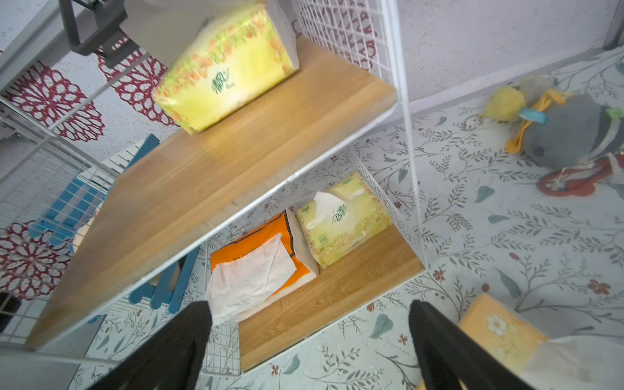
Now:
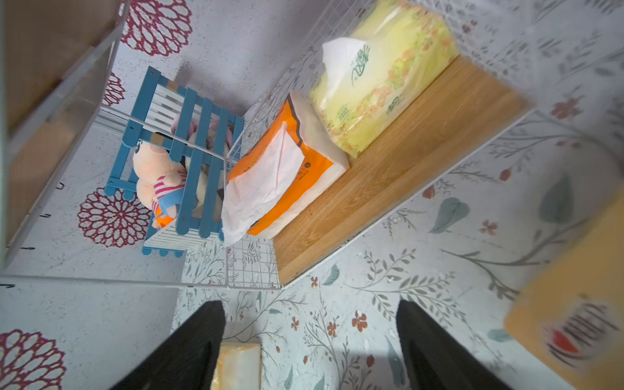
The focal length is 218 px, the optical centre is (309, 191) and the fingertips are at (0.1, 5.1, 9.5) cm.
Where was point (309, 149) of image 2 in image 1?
[298, 261]
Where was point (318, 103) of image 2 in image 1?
[305, 223]
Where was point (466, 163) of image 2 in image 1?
[393, 292]
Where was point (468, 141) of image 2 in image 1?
[394, 280]
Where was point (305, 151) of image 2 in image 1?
[295, 262]
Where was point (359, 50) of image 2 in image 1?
[340, 206]
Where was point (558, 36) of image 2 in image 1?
[436, 232]
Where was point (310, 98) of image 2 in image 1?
[299, 216]
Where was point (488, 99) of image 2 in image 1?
[405, 257]
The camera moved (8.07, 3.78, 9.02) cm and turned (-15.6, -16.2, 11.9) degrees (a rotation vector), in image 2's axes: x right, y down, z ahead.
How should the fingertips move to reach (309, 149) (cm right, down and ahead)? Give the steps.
Same point in image 1: (298, 261)
Lens distortion: small
Without the rotation = (298, 261) rotated by (15.6, 16.2, -11.9) degrees = (368, 195)
Parallax in x = 368 - 309 = 59 px
Pixels from centre = 368 - 309 = 59 px
Depth = (focal length * move right - pixels from centre * move ahead) / parallax = (218 * 8.07 - 59 * 9.02) / 59 = (1759.26 - 532.18) / 59 = 1227.08 / 59 = 20.8 cm
Right of the camera: about 0.1 cm
Down from the camera: about -3.7 cm
Offset = (right, down, depth) - fingertips = (0.1, -3.7, 20.8) - (0.1, 5.1, 9.5) = (0.0, -8.8, 11.3) cm
Between the fingers? no
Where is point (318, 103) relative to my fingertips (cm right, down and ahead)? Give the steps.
Same point in image 1: (305, 223)
Lens distortion: small, but non-square pixels can throw off triangulation
Depth by eye: about 24.6 cm
Right of the camera: about 1.1 cm
Down from the camera: about -9.3 cm
Offset = (right, down, depth) - fingertips = (1.1, -9.3, 24.6) - (0.1, 5.1, 9.5) = (1.0, -14.4, 15.1) cm
Between the fingers? no
